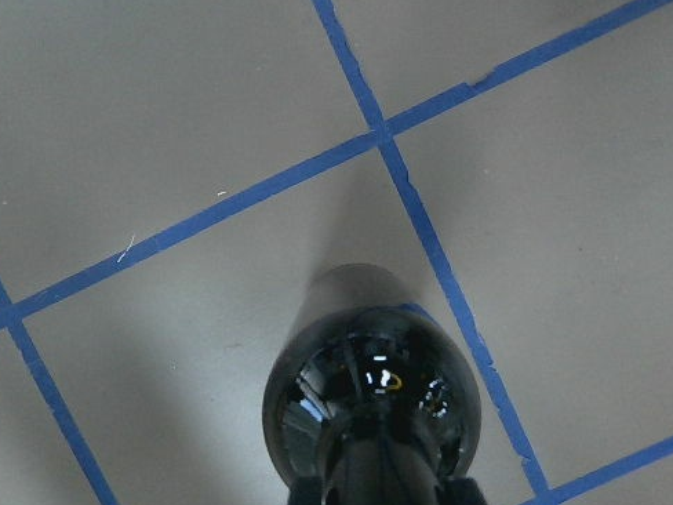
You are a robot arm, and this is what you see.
What is the distance between the camera and the surface at [653, 416] in cm?
=> approx. 37.1 cm
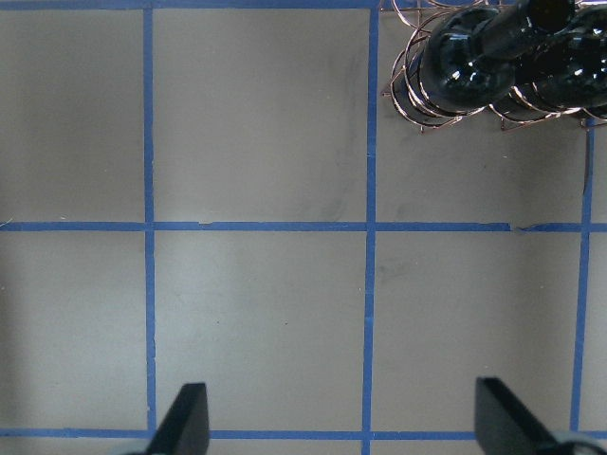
What is the distance between the camera and the surface at [416, 318] in cm?
=> approx. 49.0 cm
